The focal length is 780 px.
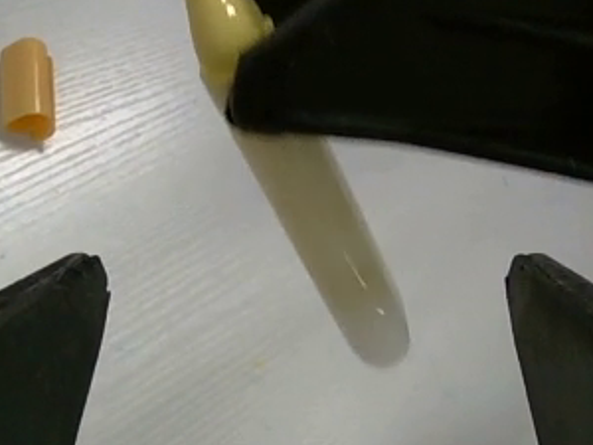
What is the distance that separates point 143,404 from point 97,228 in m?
0.08

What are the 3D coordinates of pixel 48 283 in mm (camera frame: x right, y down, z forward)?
(-40, 10, 126)

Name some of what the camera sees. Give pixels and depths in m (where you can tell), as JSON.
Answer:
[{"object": "highlighter", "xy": [299, 192]}, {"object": "orange cap", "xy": [26, 88], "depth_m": 0.342}]

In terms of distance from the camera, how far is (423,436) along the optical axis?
40.4 cm

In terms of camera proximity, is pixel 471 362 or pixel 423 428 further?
pixel 471 362

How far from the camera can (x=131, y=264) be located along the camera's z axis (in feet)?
1.18

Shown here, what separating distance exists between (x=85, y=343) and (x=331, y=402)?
0.26 meters

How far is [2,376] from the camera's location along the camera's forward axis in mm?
108

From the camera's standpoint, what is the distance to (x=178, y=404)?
0.35 metres

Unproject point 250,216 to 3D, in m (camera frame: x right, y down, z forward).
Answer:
(-0.023, -0.003, 0.395)

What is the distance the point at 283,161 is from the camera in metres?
0.15

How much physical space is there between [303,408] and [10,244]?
0.15 metres

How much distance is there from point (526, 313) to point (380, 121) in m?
0.04

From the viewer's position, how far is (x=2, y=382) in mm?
108

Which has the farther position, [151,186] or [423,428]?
[423,428]

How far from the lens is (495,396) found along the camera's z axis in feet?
1.42

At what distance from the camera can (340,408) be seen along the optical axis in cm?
38.6
